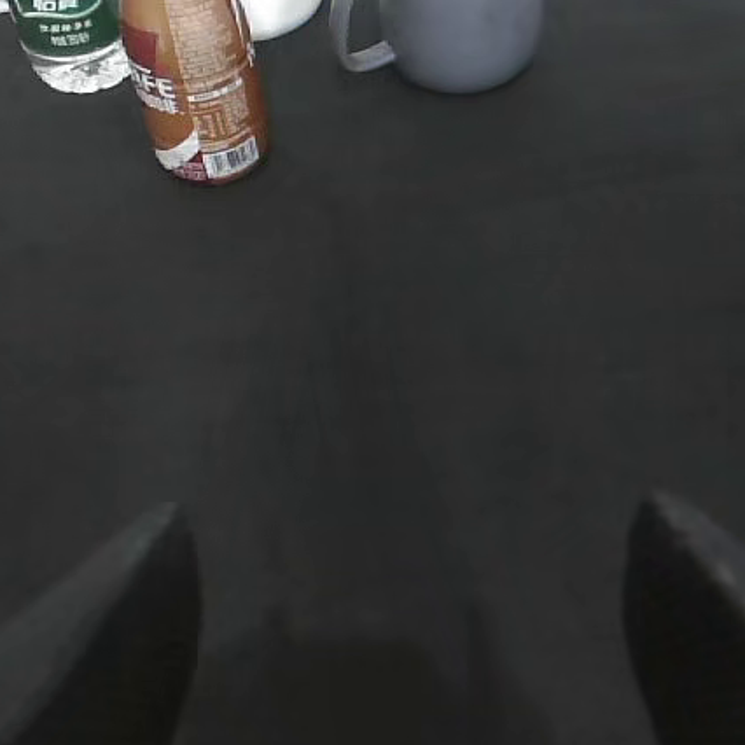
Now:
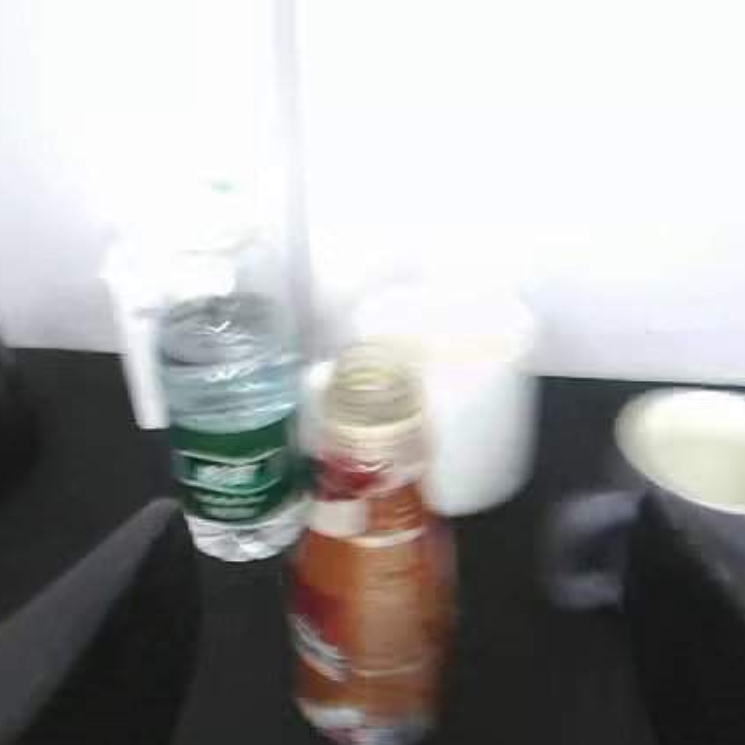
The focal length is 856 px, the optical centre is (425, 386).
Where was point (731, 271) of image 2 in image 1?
out of view
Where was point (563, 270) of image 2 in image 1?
out of view
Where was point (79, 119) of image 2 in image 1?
out of view
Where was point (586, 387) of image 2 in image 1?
out of view
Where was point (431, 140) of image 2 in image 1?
out of view
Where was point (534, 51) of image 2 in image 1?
out of view
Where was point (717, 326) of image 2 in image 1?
out of view
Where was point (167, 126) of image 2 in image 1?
out of view
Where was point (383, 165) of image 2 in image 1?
out of view
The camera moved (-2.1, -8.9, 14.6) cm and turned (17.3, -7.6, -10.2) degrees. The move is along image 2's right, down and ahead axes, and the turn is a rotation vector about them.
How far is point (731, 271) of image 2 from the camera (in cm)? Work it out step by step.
In image 1: out of view, so can't triangulate
Depth ≈ 53.5 cm
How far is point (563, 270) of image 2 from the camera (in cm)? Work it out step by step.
In image 1: out of view, so can't triangulate
Depth ≈ 54.8 cm
